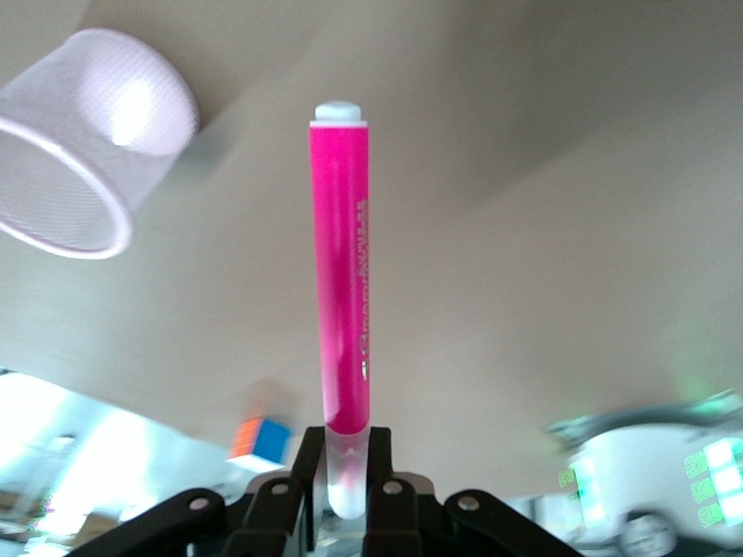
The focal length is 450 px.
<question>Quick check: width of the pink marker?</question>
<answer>1.4 cm.</answer>
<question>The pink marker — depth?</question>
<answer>11.1 cm.</answer>
